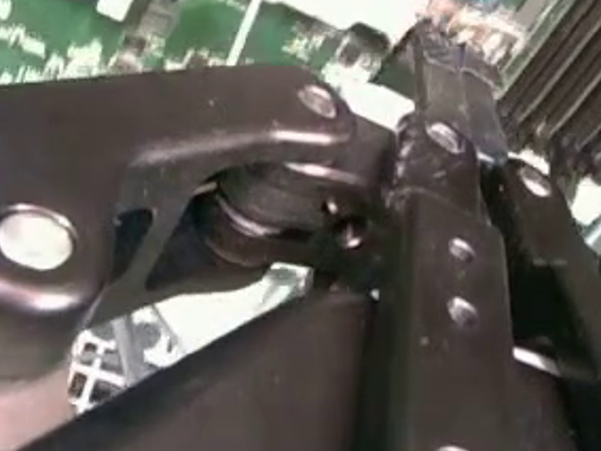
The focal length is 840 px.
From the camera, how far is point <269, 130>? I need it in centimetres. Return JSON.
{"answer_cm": 10.3}
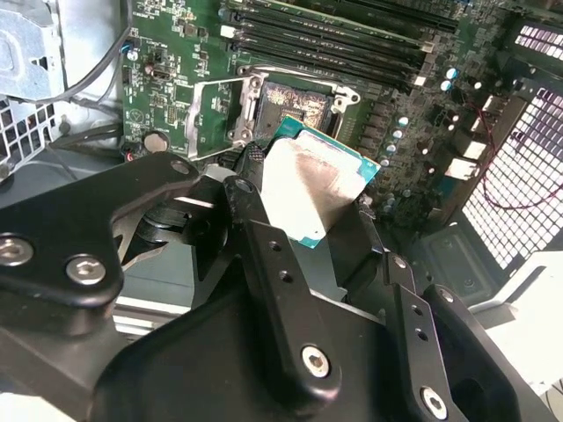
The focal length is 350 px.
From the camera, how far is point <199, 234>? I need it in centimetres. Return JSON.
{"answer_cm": 11.0}
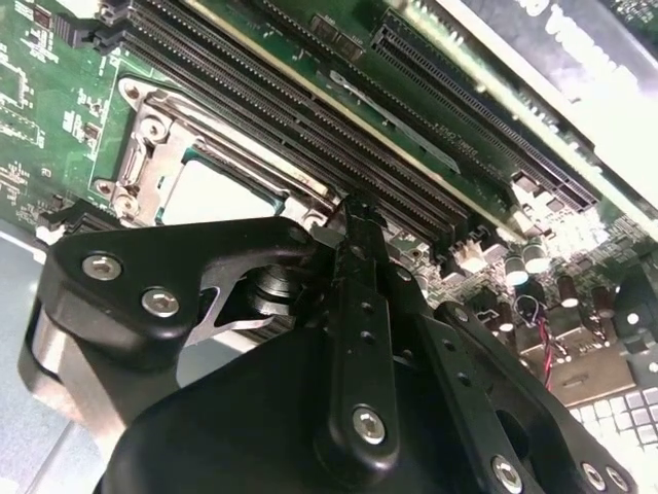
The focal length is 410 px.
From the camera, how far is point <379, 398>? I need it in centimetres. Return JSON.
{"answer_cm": 6.8}
